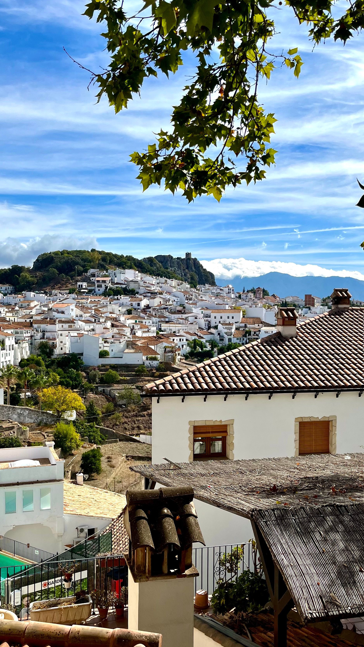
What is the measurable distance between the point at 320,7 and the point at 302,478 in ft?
13.3

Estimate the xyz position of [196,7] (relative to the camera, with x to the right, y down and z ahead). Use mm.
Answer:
(50, -1103, 1829)

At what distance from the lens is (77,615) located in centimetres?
642

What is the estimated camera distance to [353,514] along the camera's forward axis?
362cm

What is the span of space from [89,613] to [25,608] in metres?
3.03

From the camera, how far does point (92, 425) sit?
191 ft

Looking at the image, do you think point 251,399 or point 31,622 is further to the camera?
point 251,399

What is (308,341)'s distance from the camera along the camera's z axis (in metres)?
11.9

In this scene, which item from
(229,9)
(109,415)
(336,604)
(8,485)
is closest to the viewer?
(229,9)

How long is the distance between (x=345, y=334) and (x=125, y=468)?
124ft

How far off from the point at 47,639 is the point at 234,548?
15.0 ft

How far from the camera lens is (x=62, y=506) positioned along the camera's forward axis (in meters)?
23.0

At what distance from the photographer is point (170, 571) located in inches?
129

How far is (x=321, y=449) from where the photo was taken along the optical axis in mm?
10444

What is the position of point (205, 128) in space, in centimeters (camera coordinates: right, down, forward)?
(16, -135, 364)

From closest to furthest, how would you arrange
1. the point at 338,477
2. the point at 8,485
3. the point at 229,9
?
the point at 229,9 < the point at 338,477 < the point at 8,485

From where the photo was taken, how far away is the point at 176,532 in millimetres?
3319

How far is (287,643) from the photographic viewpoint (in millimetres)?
4133

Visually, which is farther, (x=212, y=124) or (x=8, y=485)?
(x=8, y=485)

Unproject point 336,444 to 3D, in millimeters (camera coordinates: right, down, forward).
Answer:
(2998, 2364, 10366)

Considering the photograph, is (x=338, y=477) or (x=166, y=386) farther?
(x=166, y=386)

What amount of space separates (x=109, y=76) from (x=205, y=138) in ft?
2.54

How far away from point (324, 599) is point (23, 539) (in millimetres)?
22344
